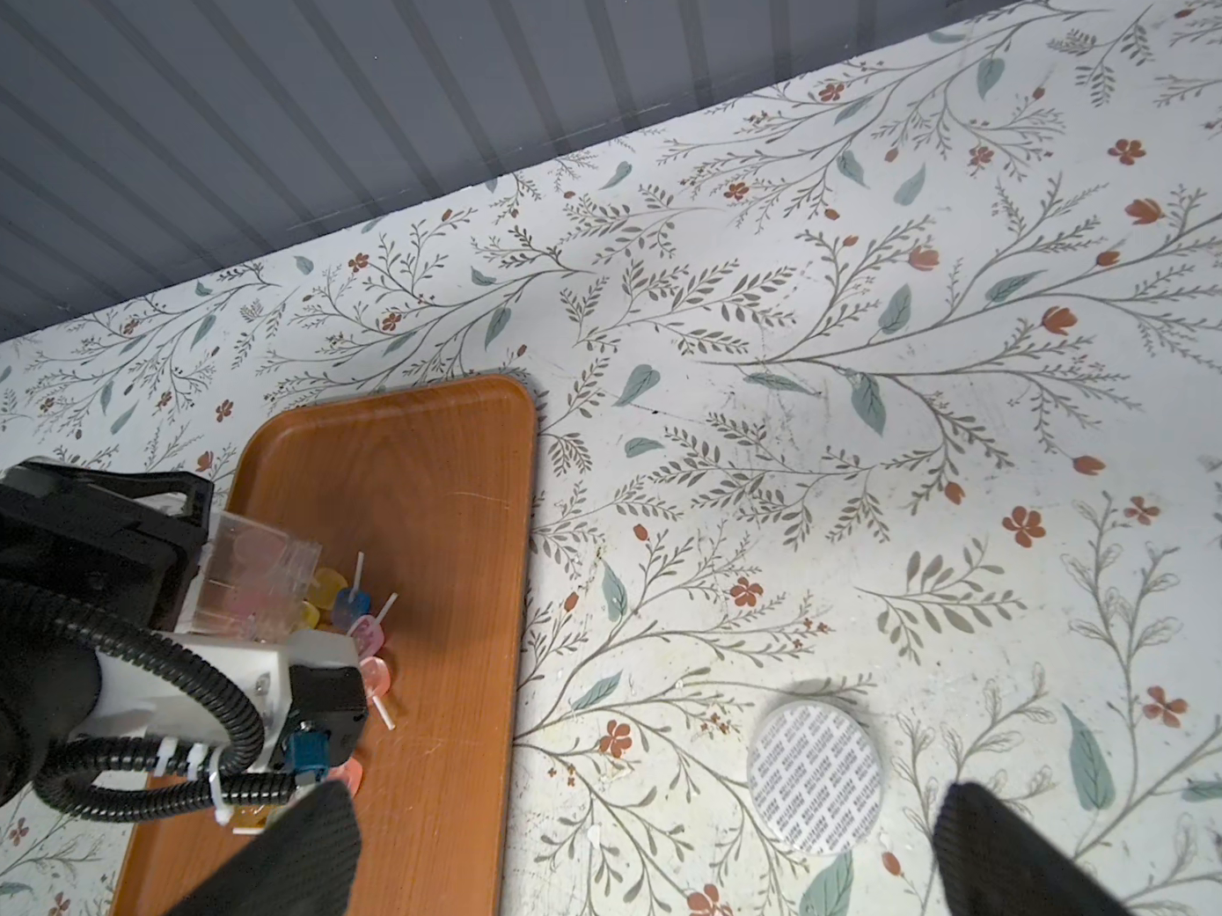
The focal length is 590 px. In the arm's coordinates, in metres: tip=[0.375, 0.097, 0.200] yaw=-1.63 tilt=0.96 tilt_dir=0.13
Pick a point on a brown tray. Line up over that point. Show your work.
Brown tray: at (397, 475)
Going straight down, the gripper lands at: (767, 810)
Gap right in the picture ≈ -0.214 m
Gap up in the picture ≈ 0.171 m
Picture right, in the arm's axes = (cos(yaw), sin(yaw)) = (cos(-1.63), sin(-1.63)) = (-0.059, -0.998)
Picture up, in the arm's axes = (-sin(yaw), cos(yaw)) = (0.998, -0.059)
Move = gap right × picture right + gap up × picture up = -0.214 × (-0.059, -0.998) + 0.171 × (0.998, -0.059) = (0.183, 0.203) m
New position = tip + move = (0.375, 0.097) + (0.183, 0.203) = (0.558, 0.300) m
Length of the move = √(0.183² + 0.203²) = 0.273 m
Lined up to begin with (within 0.02 m)? 0.273 ≥ 0.02, so no
